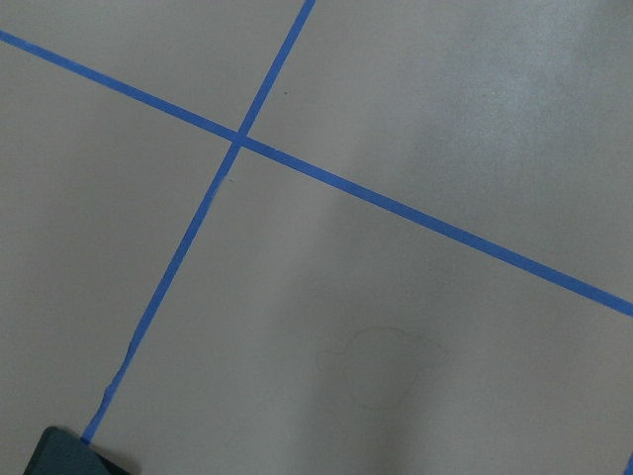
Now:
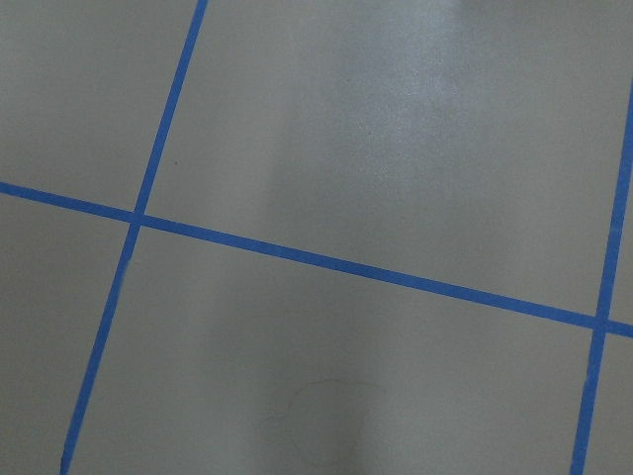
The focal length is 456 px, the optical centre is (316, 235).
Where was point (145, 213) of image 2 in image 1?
[248, 135]
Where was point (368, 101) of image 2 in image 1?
[489, 63]
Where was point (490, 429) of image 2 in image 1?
[545, 413]
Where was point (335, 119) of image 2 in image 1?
[451, 76]
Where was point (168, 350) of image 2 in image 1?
[245, 267]
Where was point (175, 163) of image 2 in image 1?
[285, 93]
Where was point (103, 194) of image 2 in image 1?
[212, 110]
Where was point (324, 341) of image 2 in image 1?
[395, 291]
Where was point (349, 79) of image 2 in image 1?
[474, 39]
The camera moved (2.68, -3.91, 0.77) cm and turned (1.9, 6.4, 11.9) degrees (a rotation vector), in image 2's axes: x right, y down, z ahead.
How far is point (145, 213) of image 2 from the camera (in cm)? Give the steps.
In image 1: (248, 135)
Lens distortion: small
Without the rotation = (248, 135) rotated by (-1.9, -6.4, -11.9) degrees = (178, 170)
Disparity in y = 170 - 213 = -43 px
Pixels from centre = 170 - 235 = -65 px
Depth = (focal length * move down - pixels from centre * move ahead) / disparity = (456 * (-3.91) - (-65) * 0.77) / (-43) = (-1782.96 - (-50.05)) / (-43) = -1732.91 / (-43) = 40.3 cm
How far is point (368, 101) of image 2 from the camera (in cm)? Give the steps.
In image 1: (489, 63)
Lens distortion: small
Without the rotation = (489, 63) rotated by (-1.9, -6.4, -11.9) degrees = (396, 60)
Disparity in y = 60 - 101 = -41 px
Pixels from centre = 60 - 235 = -175 px
Depth = (focal length * move down - pixels from centre * move ahead) / disparity = (456 * (-3.91) - (-175) * 0.77) / (-41) = (-1782.96 - (-134.75)) / (-41) = -1648.21 / (-41) = 40.2 cm
